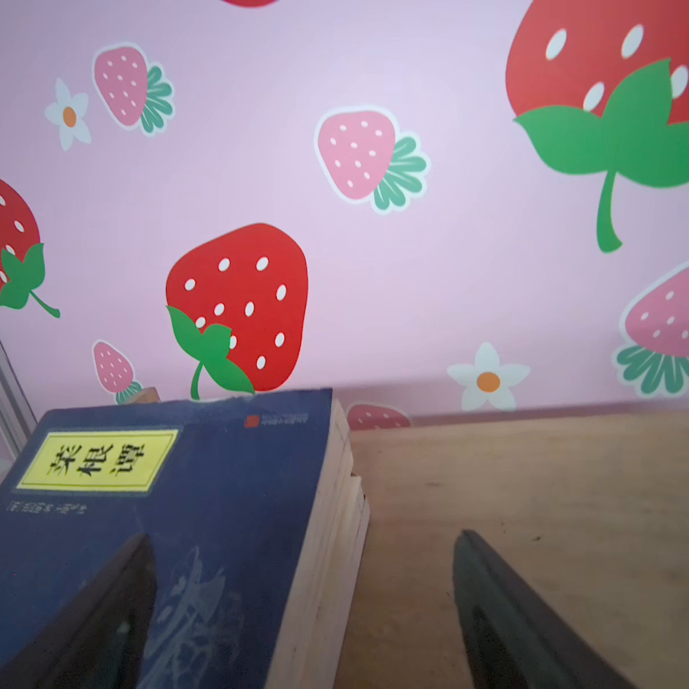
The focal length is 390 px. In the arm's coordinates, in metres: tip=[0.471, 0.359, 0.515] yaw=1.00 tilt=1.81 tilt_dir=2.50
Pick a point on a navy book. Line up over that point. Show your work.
Navy book: pixel (193, 475)
Where the gripper would land: below the image
Offset right in the image ≈ -0.049 m
Offset up in the image ≈ 0.069 m
Image right, in the arm's axes = (cos(yaw), sin(yaw)) = (cos(1.00), sin(1.00)) = (0.540, 0.841)
Image up, in the arm's axes = (-sin(yaw), cos(yaw)) = (-0.841, 0.540)
Move = offset right · image right + offset up · image up = -0.049 · (0.540, 0.841) + 0.069 · (-0.841, 0.540) = (-0.084, -0.004) m
Goal = tip + move = (0.471, 0.359) + (-0.084, -0.004) = (0.387, 0.355) m
Length of the move = √((-0.084)² + (-0.004)²) = 0.084 m
Lined up before the move (within 0.02 m)? 0.084 ≥ 0.02, so no
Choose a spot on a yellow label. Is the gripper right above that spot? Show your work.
Yellow label: pixel (101, 460)
Where the gripper would land: below the image
Offset right in the image ≈ -0.103 m
Offset up in the image ≈ 0.097 m
Image right, in the arm's axes = (cos(yaw), sin(yaw)) = (cos(1.00), sin(1.00)) = (0.540, 0.841)
Image up, in the arm's axes = (-sin(yaw), cos(yaw)) = (-0.841, 0.540)
Move = offset right · image right + offset up · image up = -0.103 · (0.540, 0.841) + 0.097 · (-0.841, 0.540) = (-0.137, -0.034) m
Goal = tip + move = (0.471, 0.359) + (-0.137, -0.034) = (0.334, 0.325) m
Length of the move = √((-0.137)² + (-0.034)²) = 0.141 m
Lined up (within 0.02 m)? 0.141 ≥ 0.02, so no
